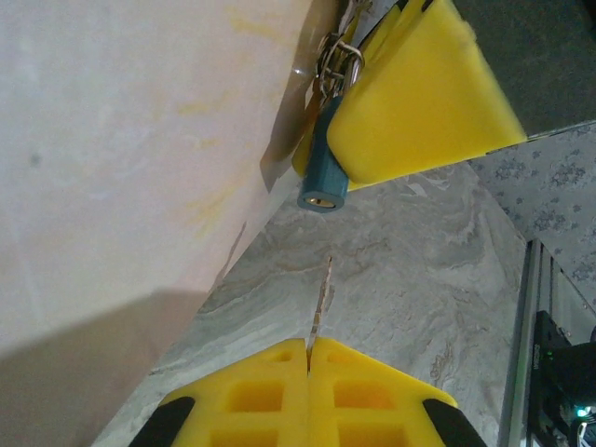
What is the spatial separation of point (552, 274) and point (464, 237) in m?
0.280

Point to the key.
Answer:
[322, 293]

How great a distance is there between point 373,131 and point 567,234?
724 millimetres

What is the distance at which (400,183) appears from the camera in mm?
429

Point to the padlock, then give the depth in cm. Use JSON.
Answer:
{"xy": [323, 175], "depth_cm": 8.7}

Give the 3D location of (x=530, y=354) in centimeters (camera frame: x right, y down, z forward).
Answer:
(26.7, 15.3, 42.3)

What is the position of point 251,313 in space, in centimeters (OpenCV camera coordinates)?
(-3.1, 5.5, 22.4)

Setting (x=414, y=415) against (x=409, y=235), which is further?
(x=409, y=235)

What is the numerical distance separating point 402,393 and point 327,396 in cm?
1.4

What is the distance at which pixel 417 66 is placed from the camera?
0.076 m

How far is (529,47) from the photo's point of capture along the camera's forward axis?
3.08 inches

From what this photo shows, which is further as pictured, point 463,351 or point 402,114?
point 463,351

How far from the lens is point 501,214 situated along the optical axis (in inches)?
23.73

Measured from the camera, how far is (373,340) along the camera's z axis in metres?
0.278

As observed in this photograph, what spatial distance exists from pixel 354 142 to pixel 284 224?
0.196 metres

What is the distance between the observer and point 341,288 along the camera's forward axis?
28.3 cm

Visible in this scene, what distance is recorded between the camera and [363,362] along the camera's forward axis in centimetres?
7.6

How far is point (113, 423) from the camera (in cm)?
15.5

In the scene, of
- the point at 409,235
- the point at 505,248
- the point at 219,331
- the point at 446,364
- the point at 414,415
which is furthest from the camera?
the point at 505,248
